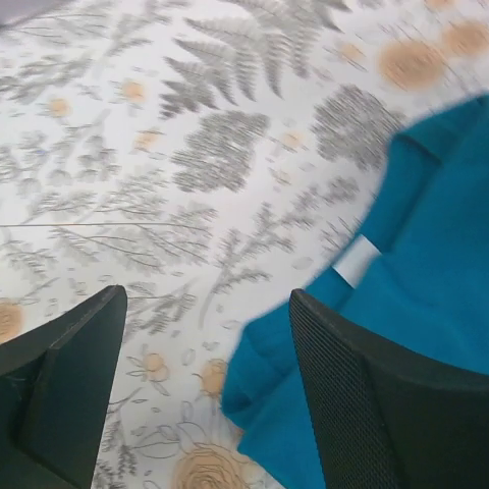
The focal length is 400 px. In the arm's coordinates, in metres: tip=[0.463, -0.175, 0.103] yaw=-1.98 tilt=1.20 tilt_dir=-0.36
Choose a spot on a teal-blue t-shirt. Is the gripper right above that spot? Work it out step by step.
Teal-blue t-shirt: at (452, 287)
Where the gripper would land: (226, 327)
Error right in the image ≈ 0.120 m
Error up in the image ≈ 0.016 m
Image right, in the arm's axes = (cos(yaw), sin(yaw)) = (cos(-1.98), sin(-1.98)) = (-0.398, -0.917)
Image up, in the arm's axes = (-sin(yaw), cos(yaw)) = (0.917, -0.398)
Move = error right × image right + error up × image up = 0.120 × (-0.398, -0.917) + 0.016 × (0.917, -0.398) = (-0.033, -0.116) m
Target = tip + move = (0.463, -0.175) + (-0.033, -0.116) = (0.430, -0.291) m
Length of the move = √((-0.033)² + (-0.116)²) = 0.121 m
Lined up (within 0.02 m)? 0.121 ≥ 0.02, so no
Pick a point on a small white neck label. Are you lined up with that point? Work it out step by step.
Small white neck label: at (352, 265)
Where the gripper would land: (226, 327)
Error right in the image ≈ 0.073 m
Error up in the image ≈ 0.032 m
Image right, in the arm's axes = (cos(yaw), sin(yaw)) = (cos(-1.98), sin(-1.98)) = (-0.398, -0.917)
Image up, in the arm's axes = (-sin(yaw), cos(yaw)) = (0.917, -0.398)
Move = error right × image right + error up × image up = 0.073 × (-0.398, -0.917) + 0.032 × (0.917, -0.398) = (0.000, -0.080) m
Target = tip + move = (0.463, -0.175) + (0.000, -0.080) = (0.463, -0.255) m
Length of the move = √(0.000² + (-0.080)²) = 0.080 m
Lined up (within 0.02 m)? 0.080 ≥ 0.02, so no
